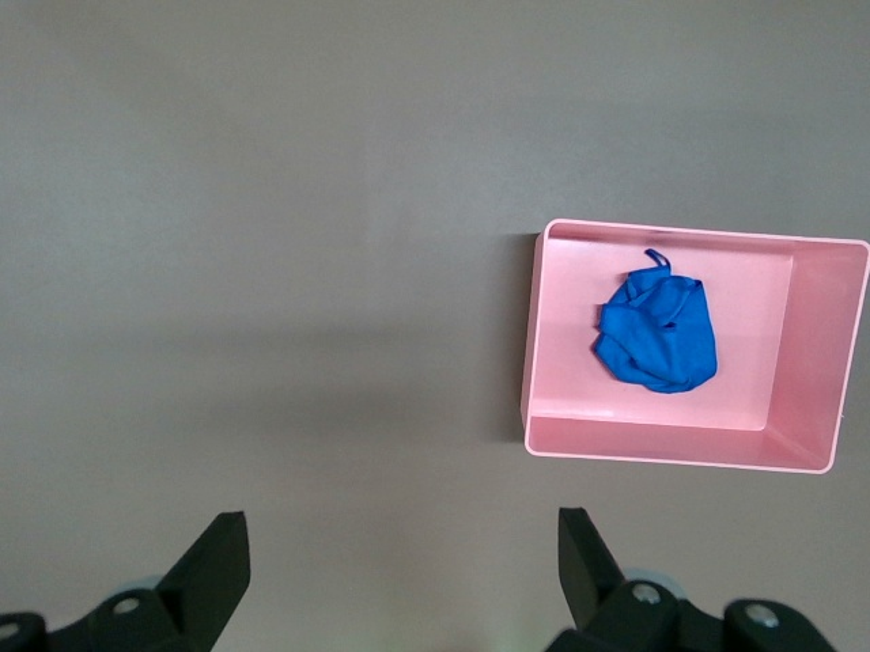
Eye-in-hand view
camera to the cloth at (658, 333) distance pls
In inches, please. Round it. 23 in
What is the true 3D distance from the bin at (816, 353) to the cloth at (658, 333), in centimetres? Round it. 17 cm
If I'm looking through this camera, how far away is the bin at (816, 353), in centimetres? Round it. 57 cm
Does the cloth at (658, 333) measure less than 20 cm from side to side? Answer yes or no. yes
